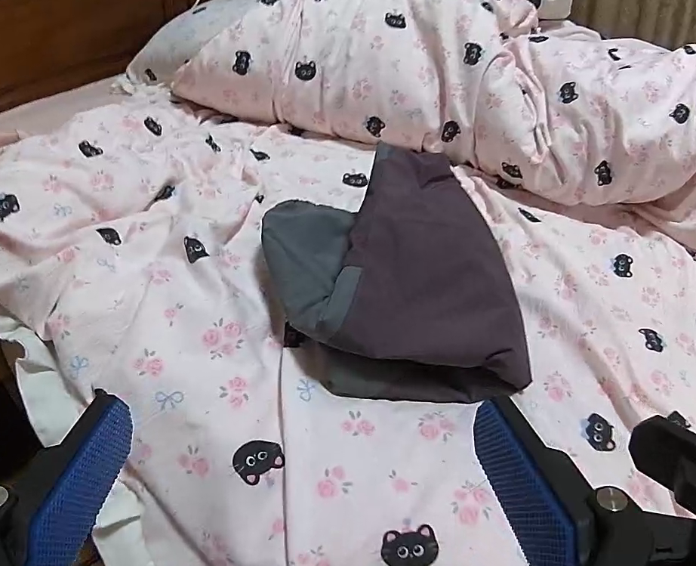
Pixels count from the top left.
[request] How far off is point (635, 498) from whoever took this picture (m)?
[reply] 0.253 m
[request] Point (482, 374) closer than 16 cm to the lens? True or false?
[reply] false
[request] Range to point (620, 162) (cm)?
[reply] 49.4 cm
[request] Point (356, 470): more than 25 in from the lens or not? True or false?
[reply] false
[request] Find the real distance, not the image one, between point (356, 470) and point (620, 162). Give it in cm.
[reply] 48.1 cm
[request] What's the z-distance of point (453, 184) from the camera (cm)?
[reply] 40.2 cm
